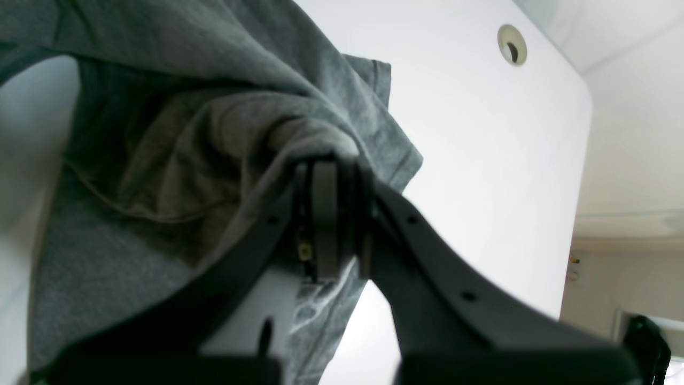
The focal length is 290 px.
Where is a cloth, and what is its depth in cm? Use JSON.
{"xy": [248, 62], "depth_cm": 16.3}
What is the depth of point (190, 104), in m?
0.18
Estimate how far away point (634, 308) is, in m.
1.08
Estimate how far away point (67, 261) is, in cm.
17.3
